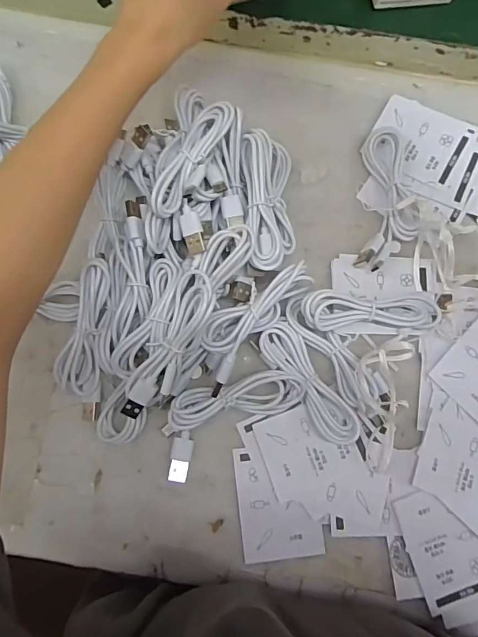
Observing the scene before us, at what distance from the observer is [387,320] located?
29.7cm

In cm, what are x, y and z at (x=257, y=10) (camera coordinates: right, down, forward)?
(1.6, -27.2, 35.9)

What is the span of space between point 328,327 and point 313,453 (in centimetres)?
8.7

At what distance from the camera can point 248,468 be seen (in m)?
0.30

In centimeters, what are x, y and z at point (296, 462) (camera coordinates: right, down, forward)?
(3.8, 9.7, 29.9)

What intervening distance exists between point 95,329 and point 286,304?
0.433ft

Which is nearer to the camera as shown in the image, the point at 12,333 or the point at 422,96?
the point at 12,333

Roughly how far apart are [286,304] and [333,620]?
182mm

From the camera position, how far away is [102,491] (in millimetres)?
294

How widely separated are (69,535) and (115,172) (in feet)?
0.81

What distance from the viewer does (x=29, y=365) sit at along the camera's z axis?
1.003ft

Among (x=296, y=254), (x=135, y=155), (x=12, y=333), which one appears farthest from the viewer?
(x=296, y=254)

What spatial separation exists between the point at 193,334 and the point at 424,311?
0.16m

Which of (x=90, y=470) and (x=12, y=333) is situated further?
(x=90, y=470)

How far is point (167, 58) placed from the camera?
25.0cm

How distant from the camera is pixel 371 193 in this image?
325 mm

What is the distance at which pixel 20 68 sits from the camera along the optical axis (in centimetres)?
32.4

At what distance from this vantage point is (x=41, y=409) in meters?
0.30

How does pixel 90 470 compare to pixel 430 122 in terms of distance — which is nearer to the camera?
pixel 90 470

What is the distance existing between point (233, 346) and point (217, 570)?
0.14 meters

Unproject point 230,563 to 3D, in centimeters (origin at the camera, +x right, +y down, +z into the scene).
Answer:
(-0.6, 15.9, 29.1)

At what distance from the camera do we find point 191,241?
10.90 inches

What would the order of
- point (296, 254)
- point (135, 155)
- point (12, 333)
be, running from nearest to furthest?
1. point (12, 333)
2. point (135, 155)
3. point (296, 254)
